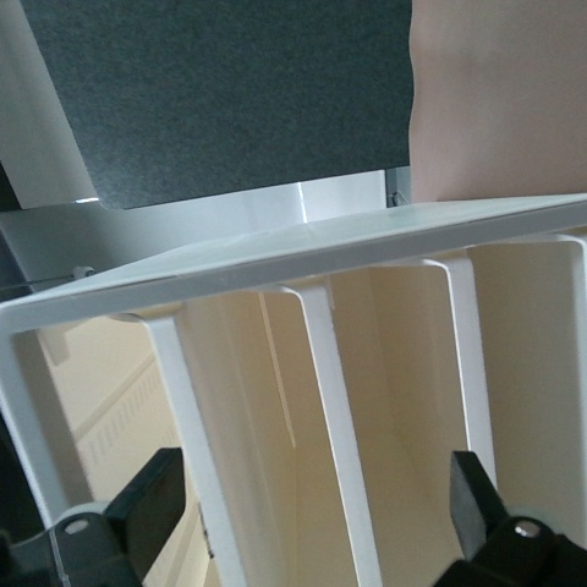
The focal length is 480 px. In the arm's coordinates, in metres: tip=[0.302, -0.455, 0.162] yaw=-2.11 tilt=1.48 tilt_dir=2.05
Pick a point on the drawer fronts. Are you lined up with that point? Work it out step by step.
Drawer fronts: pixel (349, 404)
Where the gripper would land, going straight down: right of the image
Error right in the image ≈ -0.034 m
Error up in the image ≈ -0.044 m
Image right, in the arm's axes = (cos(yaw), sin(yaw)) = (cos(-2.11), sin(-2.11)) = (-0.513, -0.858)
Image up, in the arm's axes = (-sin(yaw), cos(yaw)) = (0.858, -0.513)
Move = error right × image right + error up × image up = -0.034 × (-0.513, -0.858) + (-0.044) × (0.858, -0.513) = (-0.020, 0.052) m
Target = tip + move = (0.302, -0.455) + (-0.020, 0.052) = (0.282, -0.403) m
Length of the move = √((-0.020)² + 0.052²) = 0.056 m
Lined up (within 0.02 m)? 0.056 ≥ 0.02, so no
